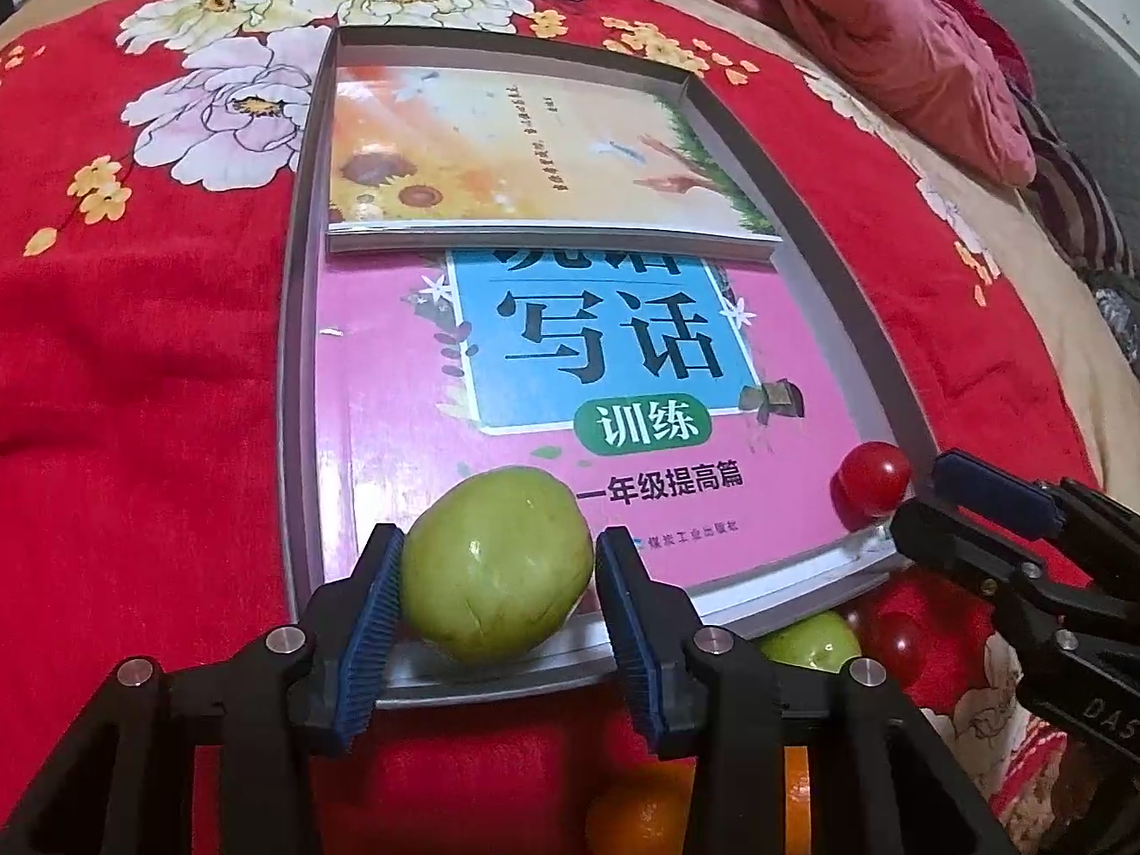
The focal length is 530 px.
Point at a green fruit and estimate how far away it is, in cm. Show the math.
Location: (499, 557)
Edges: (422, 514), (570, 611)
Size in the image = √((570 - 422)² + (611 - 514)²) = 177 px
Actual size ≈ 3.7 cm
Depth = focal length × actual size / size in the image = 530 × 3.7 / 177 = 11.1 cm
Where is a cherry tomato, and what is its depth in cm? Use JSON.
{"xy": [875, 472], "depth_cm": 15.6}
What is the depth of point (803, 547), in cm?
16.0
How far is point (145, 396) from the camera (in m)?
0.143
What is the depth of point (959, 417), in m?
0.226
